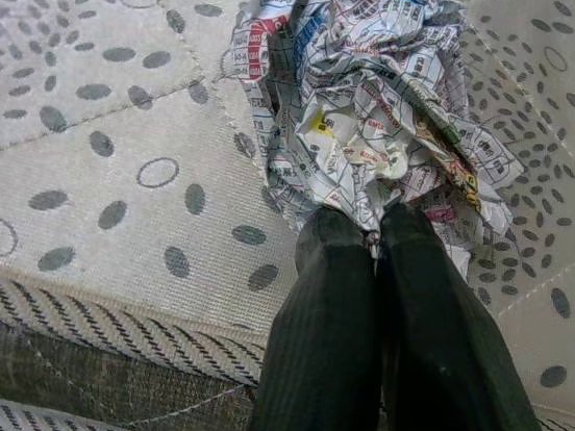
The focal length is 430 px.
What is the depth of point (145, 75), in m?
0.118
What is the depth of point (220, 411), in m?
0.098
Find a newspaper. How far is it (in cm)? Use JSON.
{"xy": [346, 62], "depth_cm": 10.0}
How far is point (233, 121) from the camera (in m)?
0.116
